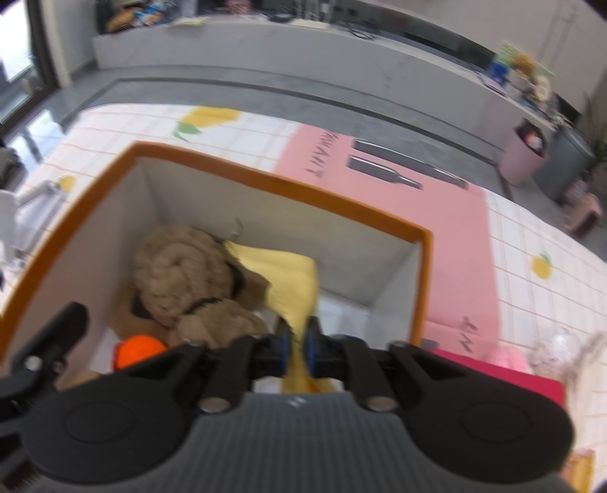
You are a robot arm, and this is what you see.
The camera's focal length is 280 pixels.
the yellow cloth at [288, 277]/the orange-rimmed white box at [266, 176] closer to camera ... The yellow cloth
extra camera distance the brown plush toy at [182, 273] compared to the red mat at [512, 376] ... 7.9 centimetres
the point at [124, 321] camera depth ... 19.6 centimetres
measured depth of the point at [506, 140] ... 113.5 centimetres
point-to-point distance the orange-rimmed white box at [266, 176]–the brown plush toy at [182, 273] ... 8.9 centimetres
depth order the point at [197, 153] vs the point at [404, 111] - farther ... The point at [404, 111]
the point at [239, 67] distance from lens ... 129.8 centimetres
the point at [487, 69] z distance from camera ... 106.9 centimetres
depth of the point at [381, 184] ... 32.2 centimetres
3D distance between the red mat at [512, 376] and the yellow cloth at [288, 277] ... 13.2 centimetres
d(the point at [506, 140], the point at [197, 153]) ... 162.1 centimetres
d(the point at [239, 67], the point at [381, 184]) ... 142.5 centimetres
